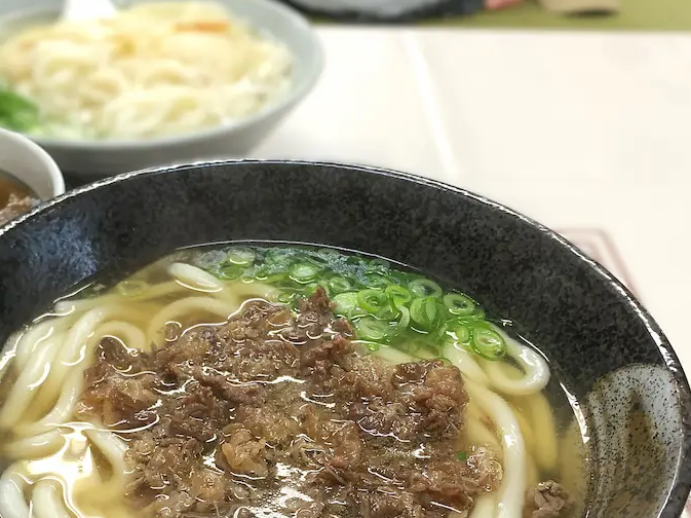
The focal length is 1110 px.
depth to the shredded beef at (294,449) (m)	0.309
